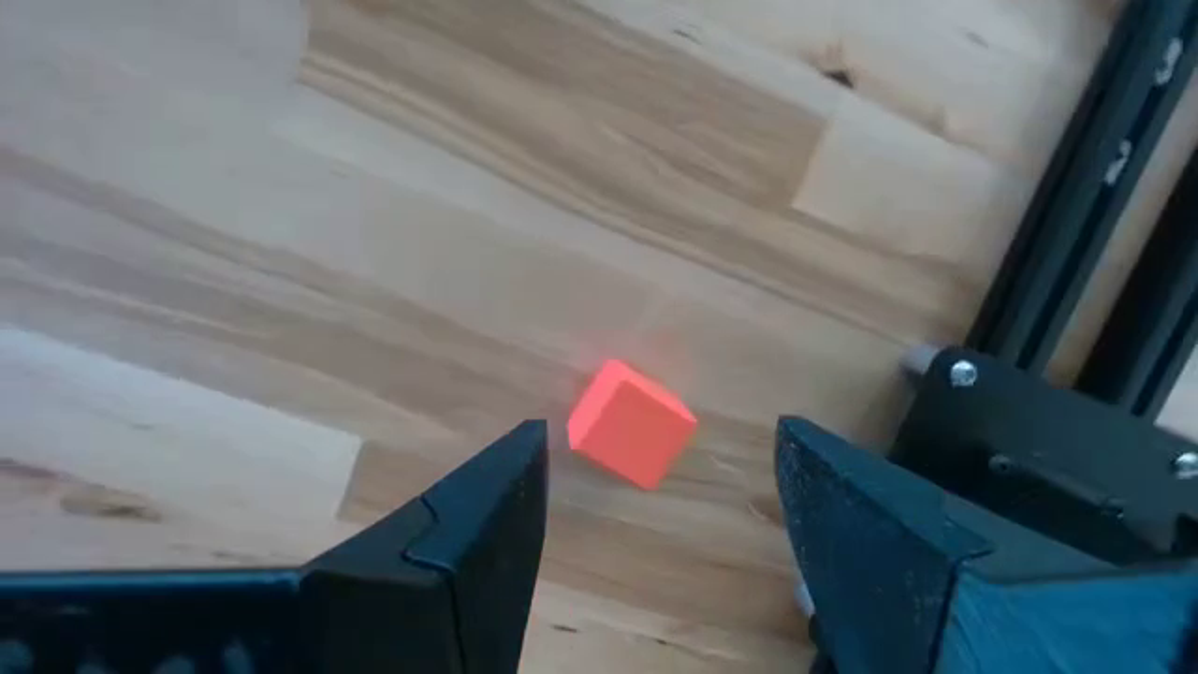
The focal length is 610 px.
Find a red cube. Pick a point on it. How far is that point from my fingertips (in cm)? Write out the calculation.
Where the fingertips would meet: pixel (669, 441), depth ≈ 10.9 cm
Red cube: pixel (631, 424), depth ≈ 19.2 cm
Ahead = object depth − fingertip depth = 19.2 − 10.9 = 8.3 cm
Right of the fingertips ≈ -0.4 cm
Down from the fingertips ≈ 0.9 cm
Distance = √(ahead² + right² + down²) = √(8.3² + (-0.4)² + 0.9²) = 8.4 cm
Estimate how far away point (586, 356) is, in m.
0.226
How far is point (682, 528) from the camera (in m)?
0.244
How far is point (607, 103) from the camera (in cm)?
21.1
